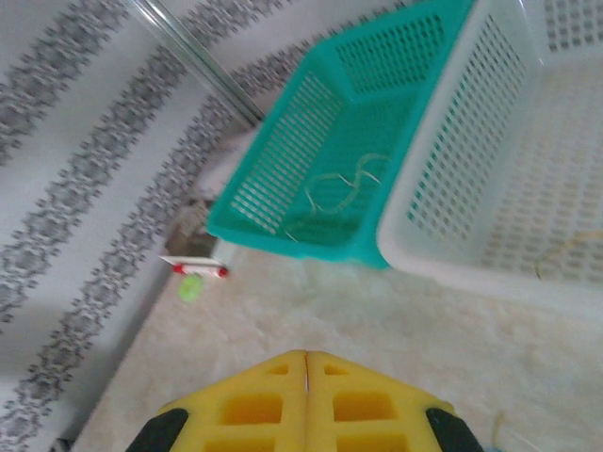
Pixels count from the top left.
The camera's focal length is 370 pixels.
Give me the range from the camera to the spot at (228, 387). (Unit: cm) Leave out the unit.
7.1
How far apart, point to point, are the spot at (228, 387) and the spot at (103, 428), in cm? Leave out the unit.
63.9
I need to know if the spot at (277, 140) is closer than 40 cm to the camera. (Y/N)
N
